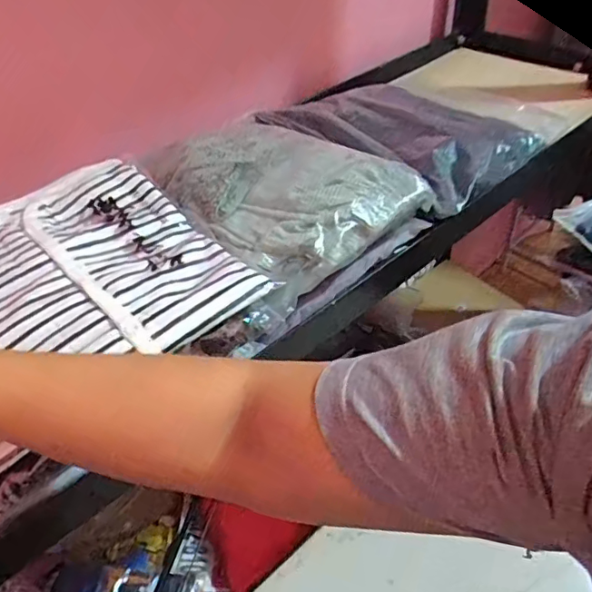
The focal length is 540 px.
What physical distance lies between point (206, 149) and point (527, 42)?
2.485ft

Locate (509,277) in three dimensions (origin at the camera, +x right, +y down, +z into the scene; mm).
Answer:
(725, -63, 1838)

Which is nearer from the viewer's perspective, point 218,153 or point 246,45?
point 218,153

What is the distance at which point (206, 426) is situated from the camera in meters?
0.314

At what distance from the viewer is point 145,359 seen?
1.109 ft

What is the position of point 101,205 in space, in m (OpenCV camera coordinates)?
(-0.202, -0.094, 0.562)

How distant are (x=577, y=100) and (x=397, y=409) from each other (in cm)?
81.7

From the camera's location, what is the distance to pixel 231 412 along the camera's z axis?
31.1 centimetres

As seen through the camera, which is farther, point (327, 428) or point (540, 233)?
point (540, 233)

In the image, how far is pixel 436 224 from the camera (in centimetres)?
63.1

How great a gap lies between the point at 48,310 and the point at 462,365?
1.149 feet

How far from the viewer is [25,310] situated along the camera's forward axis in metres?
0.456

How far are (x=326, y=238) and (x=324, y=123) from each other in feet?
0.901

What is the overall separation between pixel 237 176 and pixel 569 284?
0.480 metres

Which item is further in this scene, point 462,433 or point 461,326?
point 461,326

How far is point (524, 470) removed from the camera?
0.721ft

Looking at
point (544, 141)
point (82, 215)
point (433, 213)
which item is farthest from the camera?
point (544, 141)

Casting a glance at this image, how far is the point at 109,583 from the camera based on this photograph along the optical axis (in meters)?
0.981

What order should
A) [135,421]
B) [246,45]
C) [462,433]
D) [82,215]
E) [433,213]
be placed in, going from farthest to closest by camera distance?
[246,45] > [433,213] > [82,215] > [135,421] > [462,433]

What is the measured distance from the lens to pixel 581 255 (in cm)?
74.6

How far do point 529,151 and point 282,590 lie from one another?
1.955ft

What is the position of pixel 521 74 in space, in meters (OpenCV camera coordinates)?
(0.401, -0.393, 0.964)

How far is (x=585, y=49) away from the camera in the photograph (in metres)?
1.228
